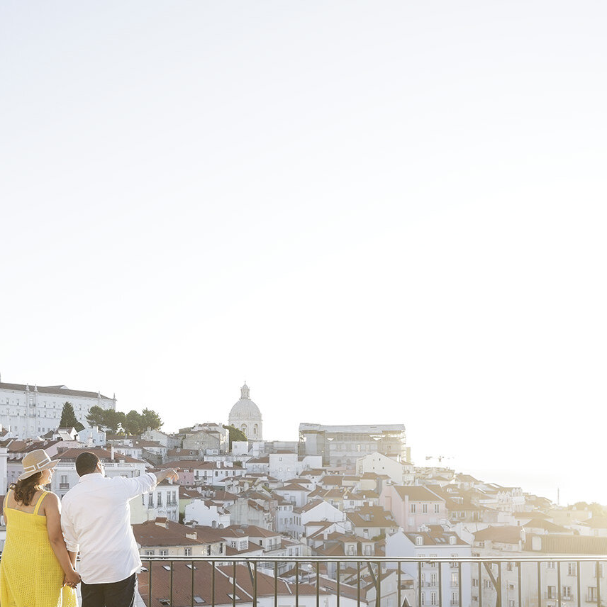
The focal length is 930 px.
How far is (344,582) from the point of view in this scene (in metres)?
54.7

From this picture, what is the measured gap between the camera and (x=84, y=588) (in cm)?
692

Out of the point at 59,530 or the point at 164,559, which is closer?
the point at 59,530

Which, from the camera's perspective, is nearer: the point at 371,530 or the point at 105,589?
the point at 105,589

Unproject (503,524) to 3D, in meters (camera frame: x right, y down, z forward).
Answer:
(16.82, 18.78, 81.07)

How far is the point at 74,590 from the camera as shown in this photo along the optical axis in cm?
744

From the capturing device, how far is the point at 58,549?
6904mm

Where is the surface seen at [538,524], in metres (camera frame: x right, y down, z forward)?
(17.10, 16.20, 70.13)

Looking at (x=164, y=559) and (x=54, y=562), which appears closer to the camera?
(x=54, y=562)

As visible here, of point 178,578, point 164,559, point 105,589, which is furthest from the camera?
point 178,578

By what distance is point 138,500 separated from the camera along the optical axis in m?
66.0

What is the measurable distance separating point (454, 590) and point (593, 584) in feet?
28.1

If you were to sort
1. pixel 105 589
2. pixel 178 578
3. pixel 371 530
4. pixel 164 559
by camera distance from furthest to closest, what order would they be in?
pixel 371 530
pixel 178 578
pixel 164 559
pixel 105 589

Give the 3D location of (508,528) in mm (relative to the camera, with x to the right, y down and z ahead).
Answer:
(14624, 16237, 68817)

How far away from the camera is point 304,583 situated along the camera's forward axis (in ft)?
158

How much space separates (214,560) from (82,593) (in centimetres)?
162

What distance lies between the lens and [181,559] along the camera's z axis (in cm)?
874

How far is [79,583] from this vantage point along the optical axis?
710 cm

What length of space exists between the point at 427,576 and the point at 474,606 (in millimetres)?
5603

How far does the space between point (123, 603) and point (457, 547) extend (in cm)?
6139

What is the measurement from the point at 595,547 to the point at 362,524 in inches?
952

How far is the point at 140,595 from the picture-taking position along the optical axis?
111ft

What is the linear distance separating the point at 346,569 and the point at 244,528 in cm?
1438
